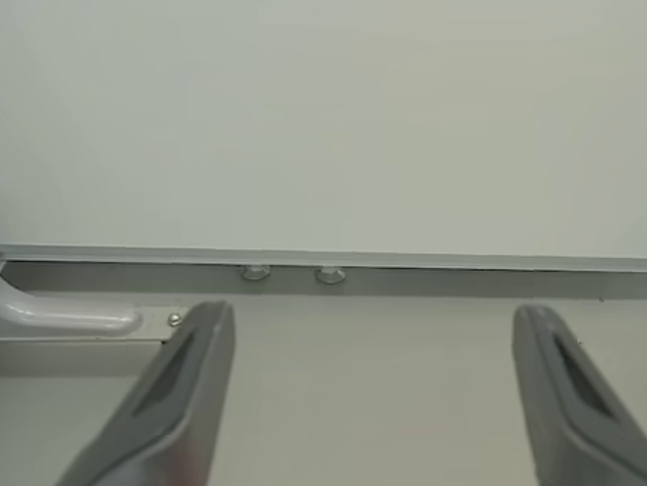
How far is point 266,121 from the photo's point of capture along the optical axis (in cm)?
69.0

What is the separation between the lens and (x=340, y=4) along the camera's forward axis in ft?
2.07

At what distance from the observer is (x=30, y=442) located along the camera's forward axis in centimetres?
65.2

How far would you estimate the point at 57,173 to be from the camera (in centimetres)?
71.5

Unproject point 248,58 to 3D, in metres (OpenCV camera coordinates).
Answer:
(-0.067, -0.170, 0.655)

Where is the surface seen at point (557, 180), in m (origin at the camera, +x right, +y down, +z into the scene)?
(0.255, -0.068, 0.742)

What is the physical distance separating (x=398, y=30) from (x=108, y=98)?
11.02 inches

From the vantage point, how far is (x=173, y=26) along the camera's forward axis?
63.6 centimetres

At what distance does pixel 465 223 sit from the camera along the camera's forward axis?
2.519ft

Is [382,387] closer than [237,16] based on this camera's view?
No

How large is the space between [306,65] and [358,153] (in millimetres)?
106

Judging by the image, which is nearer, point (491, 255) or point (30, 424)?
point (30, 424)

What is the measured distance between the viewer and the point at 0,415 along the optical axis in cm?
67.7

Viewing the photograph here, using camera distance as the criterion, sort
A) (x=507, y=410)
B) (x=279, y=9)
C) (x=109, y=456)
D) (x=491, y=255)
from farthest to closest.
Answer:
(x=491, y=255) > (x=507, y=410) > (x=279, y=9) > (x=109, y=456)

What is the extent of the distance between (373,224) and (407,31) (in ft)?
0.69

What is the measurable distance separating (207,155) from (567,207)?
15.50 inches

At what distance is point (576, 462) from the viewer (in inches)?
3.06

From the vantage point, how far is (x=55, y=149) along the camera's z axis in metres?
0.70

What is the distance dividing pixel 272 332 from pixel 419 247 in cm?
19.3

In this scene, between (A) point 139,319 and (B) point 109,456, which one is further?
(A) point 139,319

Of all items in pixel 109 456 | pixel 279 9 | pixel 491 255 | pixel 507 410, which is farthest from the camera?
pixel 491 255

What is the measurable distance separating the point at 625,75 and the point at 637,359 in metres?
0.32

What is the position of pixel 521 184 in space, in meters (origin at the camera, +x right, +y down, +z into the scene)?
(0.216, -0.063, 0.743)
